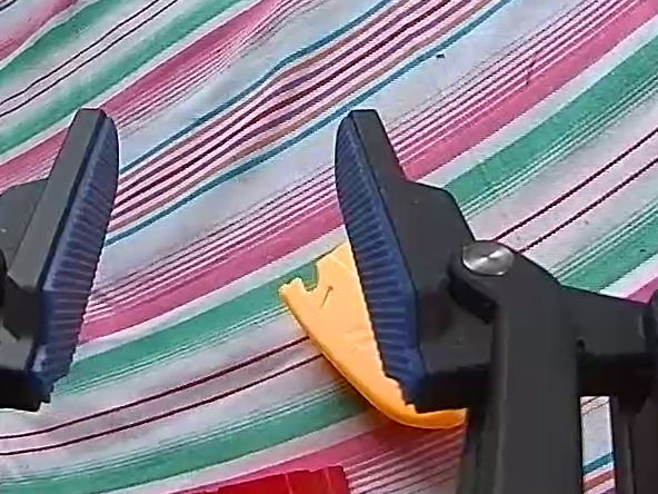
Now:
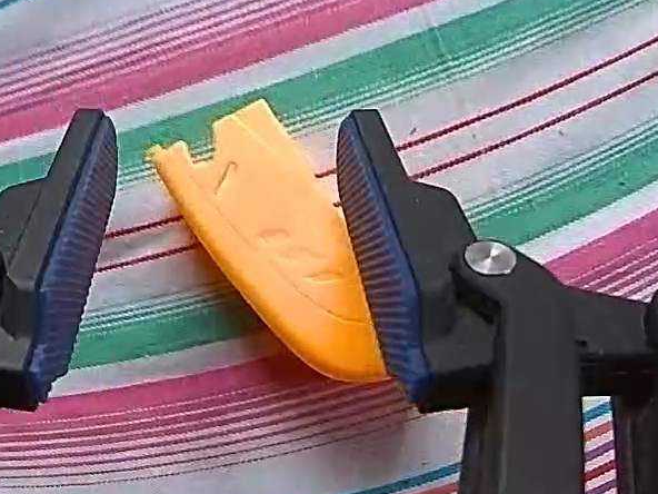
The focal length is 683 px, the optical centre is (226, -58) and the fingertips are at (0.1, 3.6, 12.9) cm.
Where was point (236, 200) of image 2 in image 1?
[333, 311]
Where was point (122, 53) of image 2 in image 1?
[263, 227]
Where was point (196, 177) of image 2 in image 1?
[307, 301]
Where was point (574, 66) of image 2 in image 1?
[592, 167]
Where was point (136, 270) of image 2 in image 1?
[281, 379]
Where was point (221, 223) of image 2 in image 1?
[326, 330]
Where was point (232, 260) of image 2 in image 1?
[338, 357]
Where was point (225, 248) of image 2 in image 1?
[332, 349]
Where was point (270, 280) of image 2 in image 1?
[358, 363]
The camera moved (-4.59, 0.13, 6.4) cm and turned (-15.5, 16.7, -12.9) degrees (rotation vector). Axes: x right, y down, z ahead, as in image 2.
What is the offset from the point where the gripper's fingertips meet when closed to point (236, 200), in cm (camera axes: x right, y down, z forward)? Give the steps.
Match in image 1: (333, 311)
Lens distortion: significant, but it mostly cancels in the depth
With the camera's turn undone = (333, 311) rotated by (15.5, -16.7, 12.9) degrees = (74, 93)
Disparity in x = 74 - 236 = -162 px
Pixels from centre = 74 - 226 = -152 px
Depth = (focal length * move right - pixels from centre * move ahead) / disparity = (683 * (-4.59) - (-152) * 6.4) / (-162) = (-3134.97 - (-972.8)) / (-162) = -2162.17 / (-162) = 13.3 cm
Right of the camera ≈ 0.2 cm
Down from the camera ≈ 5.3 cm
From the fingertips = (right, down, depth) - fingertips = (0.2, 5.3, 13.3) - (0.1, 3.6, 12.9) = (0.1, 1.7, 0.4) cm
Between the fingers? maybe
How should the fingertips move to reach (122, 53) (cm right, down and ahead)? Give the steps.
Match in image 1: (263, 227)
Lens distortion: significant, but it mostly cancels in the depth
With the camera's turn undone = (263, 227) rotated by (15.5, -16.7, 12.9) degrees = (23, 13)
Disparity in x = 23 - 122 = -99 px
Pixels from centre = 23 - 226 = -203 px
Depth = (focal length * move right - pixels from centre * move ahead) / disparity = (683 * (-4.59) - (-203) * 6.4) / (-99) = (-3134.97 - (-1299.2)) / (-99) = -1835.77 / (-99) = 18.5 cm
Right of the camera = (x - centre x) * depth / focal length = (122 - 226) * 18.5 / 683 = -2.8 cm
Down from the camera = (y - centre y) * depth / focal length = (53 - (-58)) * 18.5 / 683 = 3.0 cm
From the fingertips = (right, down, depth) - fingertips = (-2.8, 3.0, 18.5) - (0.1, 3.6, 12.9) = (-2.9, -0.6, 5.6) cm
Between the fingers? no
